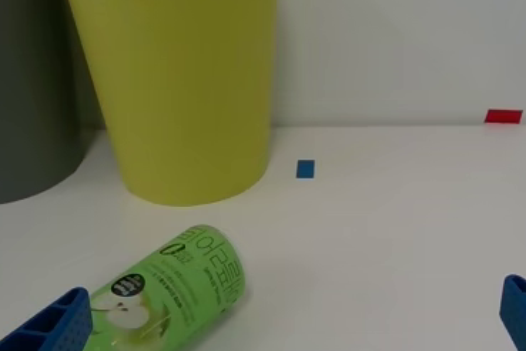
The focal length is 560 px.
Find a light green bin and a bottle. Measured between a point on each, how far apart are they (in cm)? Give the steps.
Light green bin: at (178, 73), depth ≈ 46.7 cm
Bottle: at (148, 327), depth ≈ 34.2 cm
Difference in the image plane ≈ 17.0 cm
Depth difference = 46.7 − 34.2 = 12.5 cm
Total distance = √(difference in the image plane² + depth difference²) = √(17.0² + 12.5²) = 21.1 cm
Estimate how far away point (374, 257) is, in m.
0.473
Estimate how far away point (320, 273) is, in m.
0.456
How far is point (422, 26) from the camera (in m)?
0.635
